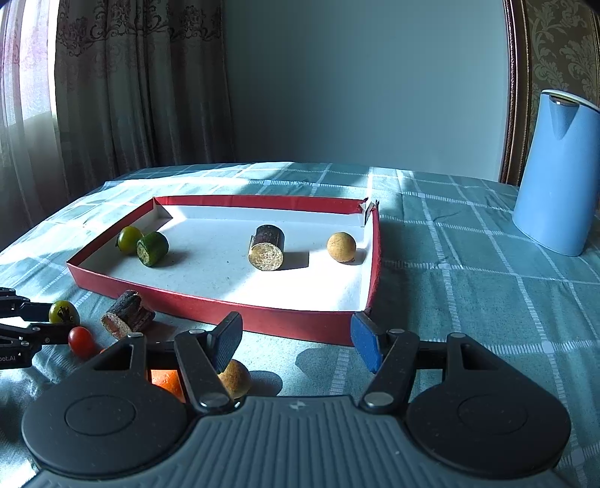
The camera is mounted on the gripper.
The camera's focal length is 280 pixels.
If someone accidentally deleted half the image and the red cherry tomato near [82, 344] vanished, which half went, right or left?
a. left b. right
=> a
If the camera pans steadily, which direction, left or right, makes the red-rimmed white tray near [207, 278] drop out of view soonest?
a. left b. right
=> b
